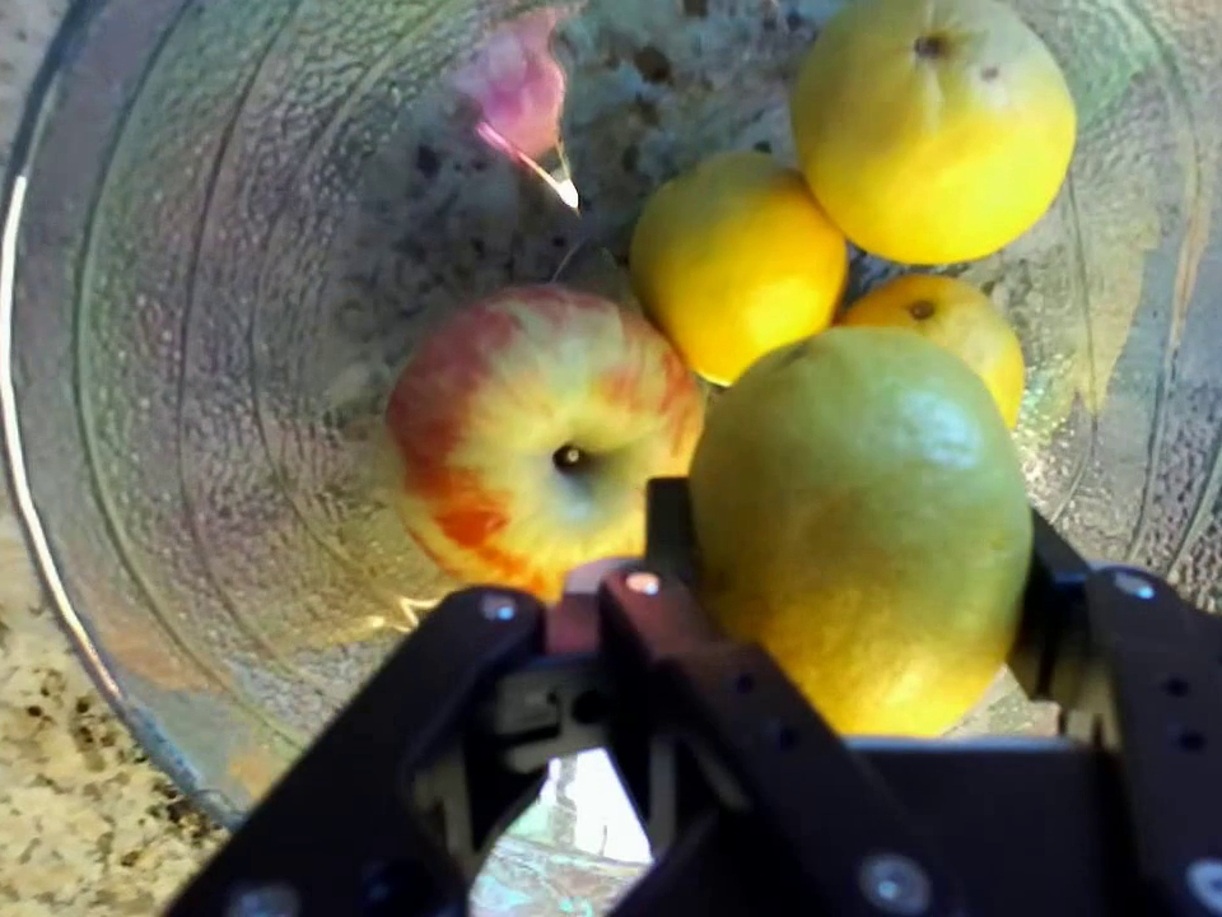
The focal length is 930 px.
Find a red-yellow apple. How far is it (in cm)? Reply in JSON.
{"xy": [545, 433], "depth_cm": 21.9}
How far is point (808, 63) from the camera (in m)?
0.220
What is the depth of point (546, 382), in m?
0.217
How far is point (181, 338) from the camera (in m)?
0.212
